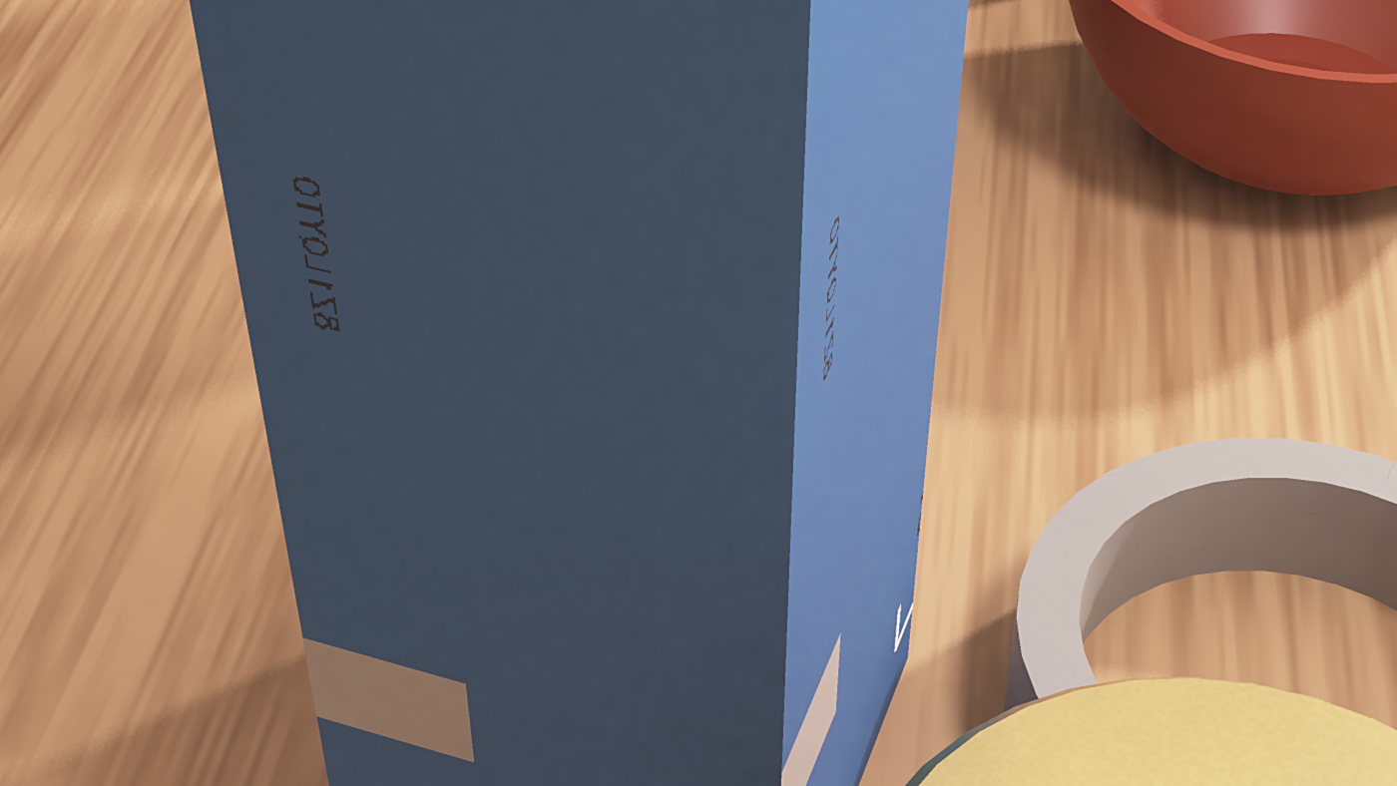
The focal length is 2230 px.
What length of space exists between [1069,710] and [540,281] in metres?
0.078

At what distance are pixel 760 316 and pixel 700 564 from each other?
1.72 inches

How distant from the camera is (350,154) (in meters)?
0.258

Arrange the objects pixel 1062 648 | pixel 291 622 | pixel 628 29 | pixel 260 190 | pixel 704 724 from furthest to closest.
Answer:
pixel 291 622 → pixel 1062 648 → pixel 704 724 → pixel 260 190 → pixel 628 29

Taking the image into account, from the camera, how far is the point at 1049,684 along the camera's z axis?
1.185ft

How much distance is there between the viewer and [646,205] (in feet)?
0.813

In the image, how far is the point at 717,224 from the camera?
0.246 m

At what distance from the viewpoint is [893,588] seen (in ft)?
1.188

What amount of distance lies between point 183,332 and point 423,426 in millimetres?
195

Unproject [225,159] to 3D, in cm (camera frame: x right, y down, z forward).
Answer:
(-5.7, -2.8, 26.6)

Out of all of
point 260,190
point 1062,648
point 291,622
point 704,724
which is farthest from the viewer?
point 291,622

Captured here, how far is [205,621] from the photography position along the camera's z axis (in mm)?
404

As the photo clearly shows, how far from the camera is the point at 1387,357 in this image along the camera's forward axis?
18.04 inches

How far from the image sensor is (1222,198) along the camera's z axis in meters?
0.499

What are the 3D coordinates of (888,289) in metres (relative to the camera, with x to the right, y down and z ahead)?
(0.025, -0.014, 0.298)

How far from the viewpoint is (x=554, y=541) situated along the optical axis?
290mm

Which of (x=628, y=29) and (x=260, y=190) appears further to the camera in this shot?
(x=260, y=190)

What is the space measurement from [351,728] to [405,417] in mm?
70

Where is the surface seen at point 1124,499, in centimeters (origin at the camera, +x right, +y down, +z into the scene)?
(7.5, 1.9, 39.3)

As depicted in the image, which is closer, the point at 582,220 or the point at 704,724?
the point at 582,220

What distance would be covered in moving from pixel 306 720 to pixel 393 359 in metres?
0.128

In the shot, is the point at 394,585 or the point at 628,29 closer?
the point at 628,29

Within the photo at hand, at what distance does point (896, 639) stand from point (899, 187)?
11.3cm
